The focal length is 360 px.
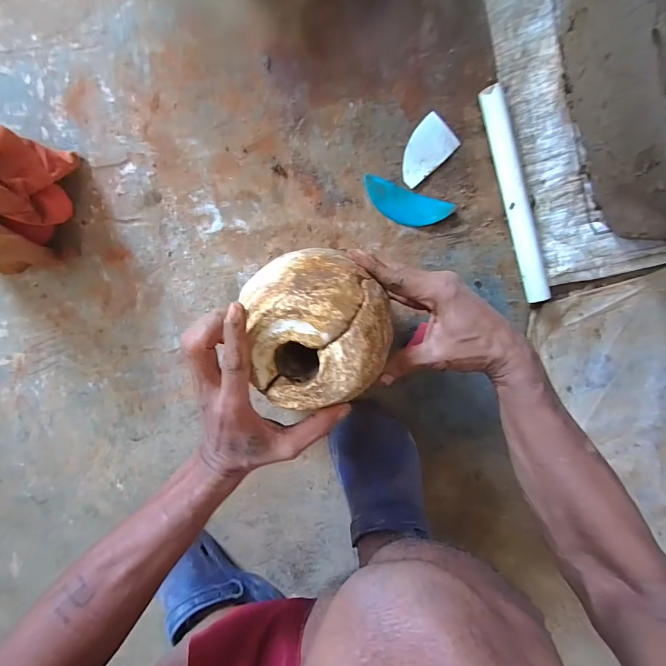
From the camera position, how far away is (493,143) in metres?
0.468

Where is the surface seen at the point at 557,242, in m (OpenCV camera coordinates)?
(0.286, -0.117, 0.493)

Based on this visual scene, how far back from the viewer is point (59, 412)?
19.51 inches

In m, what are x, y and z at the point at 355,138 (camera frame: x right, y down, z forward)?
(0.025, -0.250, 0.469)

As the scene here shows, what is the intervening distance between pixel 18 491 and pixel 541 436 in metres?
0.691

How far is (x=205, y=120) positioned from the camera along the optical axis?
453 mm

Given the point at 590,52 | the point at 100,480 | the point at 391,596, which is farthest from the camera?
the point at 100,480

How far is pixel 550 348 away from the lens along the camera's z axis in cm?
51.2

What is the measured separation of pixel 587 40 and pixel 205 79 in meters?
0.436

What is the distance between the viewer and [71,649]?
0.823 feet

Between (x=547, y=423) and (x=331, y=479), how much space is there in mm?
302

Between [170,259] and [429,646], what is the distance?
48.2cm

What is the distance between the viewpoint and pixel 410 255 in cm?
49.3

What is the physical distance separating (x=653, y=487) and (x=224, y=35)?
2.657 feet

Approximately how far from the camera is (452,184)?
0.482 m

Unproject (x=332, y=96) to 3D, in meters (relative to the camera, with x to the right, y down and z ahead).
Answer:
(-0.004, -0.301, 0.461)

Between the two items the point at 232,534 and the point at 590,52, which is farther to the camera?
the point at 232,534

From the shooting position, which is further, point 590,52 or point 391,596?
point 590,52

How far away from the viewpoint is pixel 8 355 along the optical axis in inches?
18.90

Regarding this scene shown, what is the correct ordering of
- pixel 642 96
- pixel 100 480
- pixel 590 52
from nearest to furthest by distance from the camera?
pixel 642 96
pixel 590 52
pixel 100 480

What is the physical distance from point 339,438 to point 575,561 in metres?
0.253

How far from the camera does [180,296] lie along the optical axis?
0.482 meters
